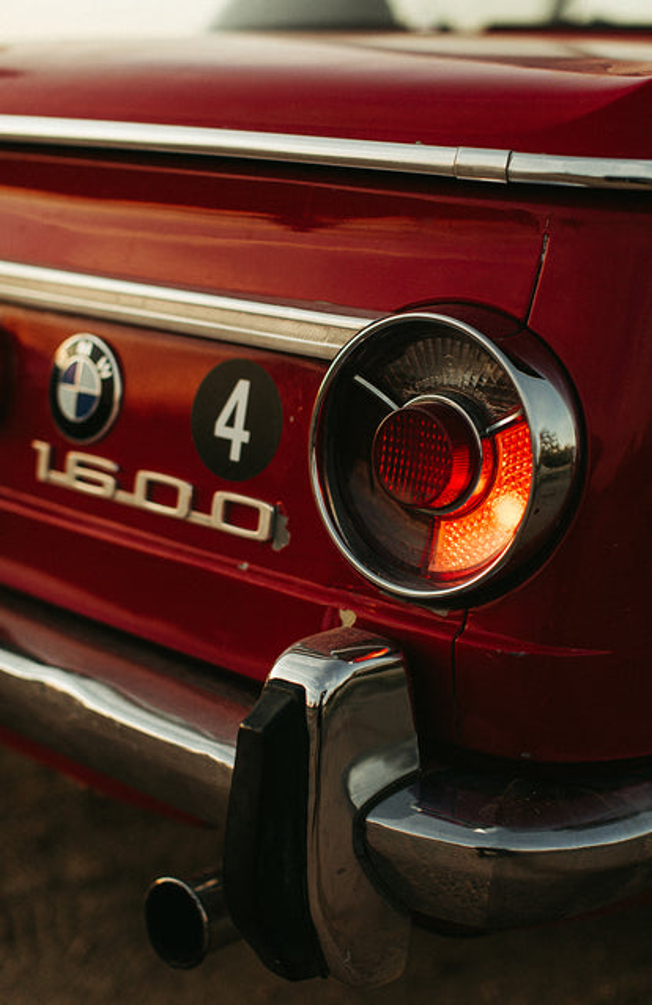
the black circular badge at (237, 419), width
Roughly is fine.
roughly 7 centimetres
The red taillight lens at (441, 456) width? Roughly is fine.
Best guess: 15 centimetres.
I need the width of the chrome taillight bezel. Roughly is fine.
Best guess: 15 centimetres.
